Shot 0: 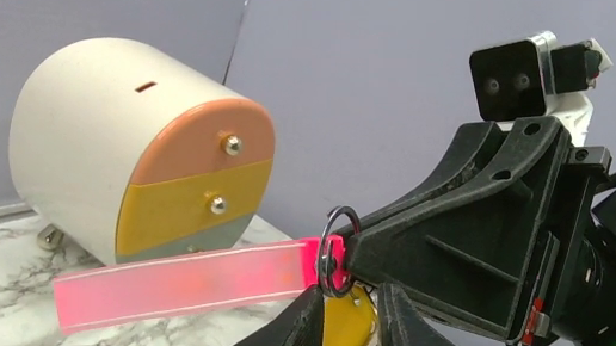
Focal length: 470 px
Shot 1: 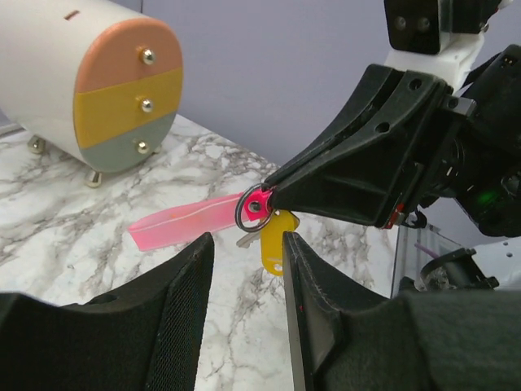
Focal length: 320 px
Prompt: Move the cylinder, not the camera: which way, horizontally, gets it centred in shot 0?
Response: Right.

